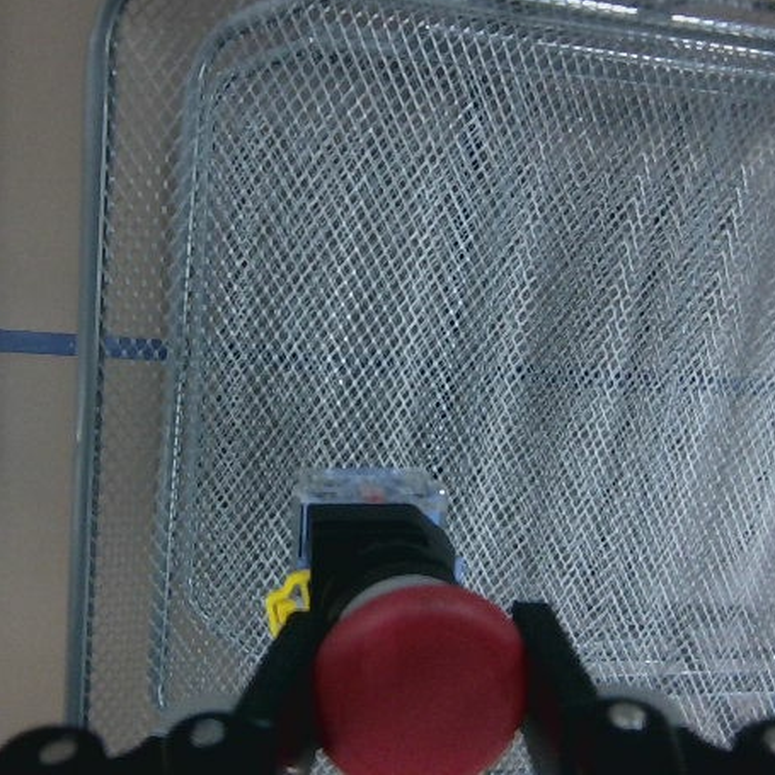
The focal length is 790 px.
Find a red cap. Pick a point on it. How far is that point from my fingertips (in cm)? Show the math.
Where the fingertips would meet: at (412, 651), depth: about 16.0 cm
Red cap: at (416, 671), depth: about 13.4 cm
Forward = object depth - fingertip depth = 13.4 - 16.0 = -2.6 cm
Right of the fingertips: about -0.1 cm
Down from the fingertips: about -0.6 cm
Total distance = sqrt(forward^2 + right^2 + down^2) = sqrt((-2.6)^2 + (-0.1)^2 + (-0.6)^2) = 2.7 cm
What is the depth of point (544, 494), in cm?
38.0
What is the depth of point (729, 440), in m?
0.388
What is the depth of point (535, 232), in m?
0.353
